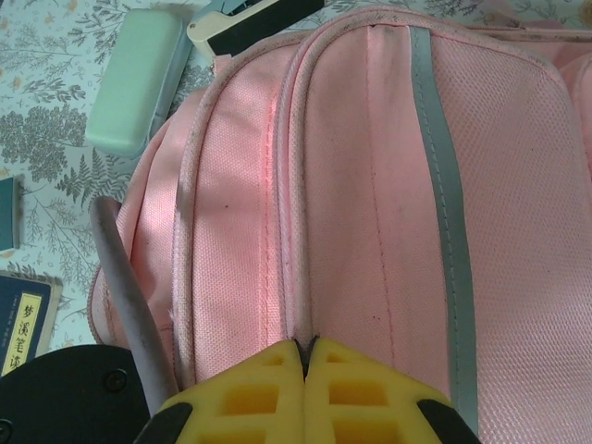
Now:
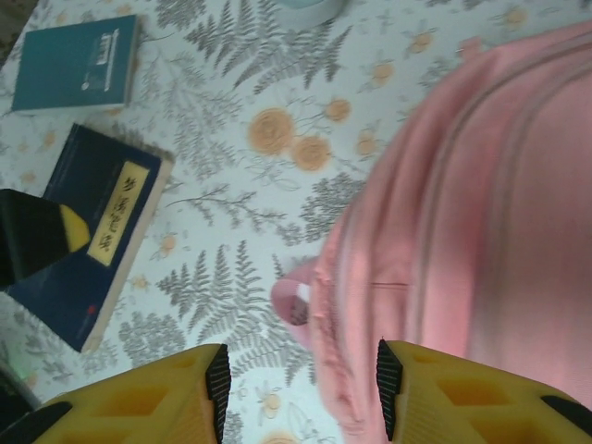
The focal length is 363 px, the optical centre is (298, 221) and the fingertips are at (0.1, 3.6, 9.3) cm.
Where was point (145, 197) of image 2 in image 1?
[43, 318]
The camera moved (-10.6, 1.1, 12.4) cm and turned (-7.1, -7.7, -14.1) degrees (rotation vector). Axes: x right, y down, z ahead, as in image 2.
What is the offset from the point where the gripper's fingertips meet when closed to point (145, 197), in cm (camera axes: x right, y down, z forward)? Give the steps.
Same point in image 1: (43, 318)
Lens distortion: too large to triangulate
Estimated depth ~ 31.3 cm
Right of the camera = (x - centre x) * depth / focal length = (145 - 298) * 31.3 / 363 = -13.2 cm
Down from the camera = (y - centre y) * depth / focal length = (197 - 221) * 31.3 / 363 = -2.1 cm
Offset = (right, down, depth) - fingertips = (-13.2, -2.1, 31.3) - (0.1, 3.6, 9.3) = (-13.3, -5.7, 22.0) cm
Between the fingers? no
